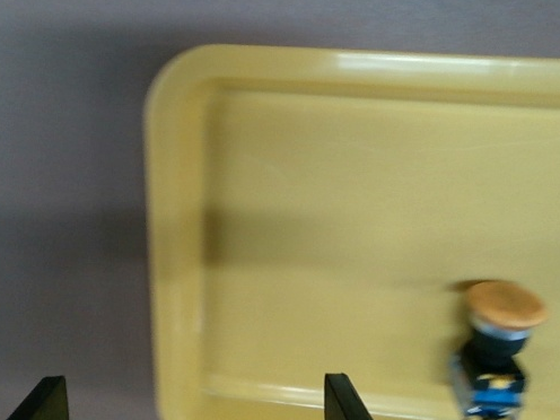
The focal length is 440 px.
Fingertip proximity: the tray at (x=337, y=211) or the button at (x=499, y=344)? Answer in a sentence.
Weighing the tray at (x=337, y=211) against the button at (x=499, y=344), the one closer to the hand is the tray.
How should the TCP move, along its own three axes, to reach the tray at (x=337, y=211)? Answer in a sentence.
In the end effector's own frame, reaching the tray at (x=337, y=211) takes a move of 76 mm right, 56 mm up and 93 mm forward.
